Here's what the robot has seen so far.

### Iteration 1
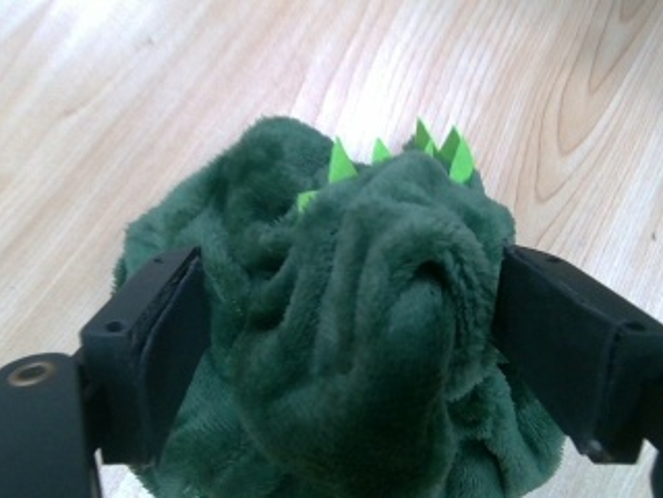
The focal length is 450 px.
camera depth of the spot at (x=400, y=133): 22.3 cm

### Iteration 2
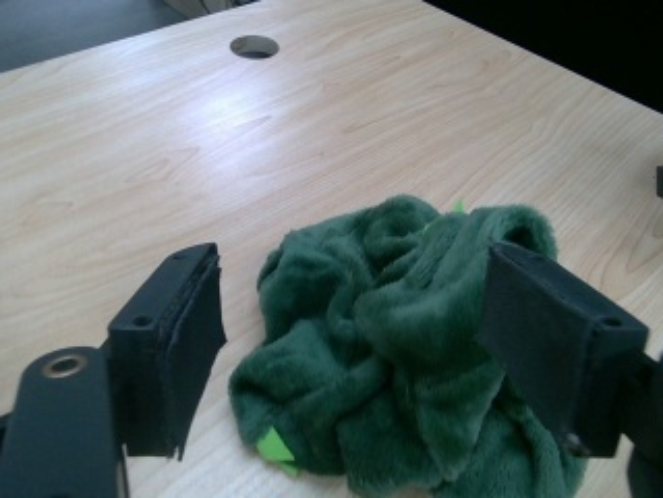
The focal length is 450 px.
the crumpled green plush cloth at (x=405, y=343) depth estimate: 17.0 cm
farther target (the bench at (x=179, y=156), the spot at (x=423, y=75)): The spot at (x=423, y=75)
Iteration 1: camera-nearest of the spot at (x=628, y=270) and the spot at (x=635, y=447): The spot at (x=635, y=447)
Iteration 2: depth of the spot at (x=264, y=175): 32.9 cm
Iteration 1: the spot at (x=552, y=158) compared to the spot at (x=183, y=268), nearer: The spot at (x=183, y=268)
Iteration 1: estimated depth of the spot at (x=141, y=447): 6.9 cm
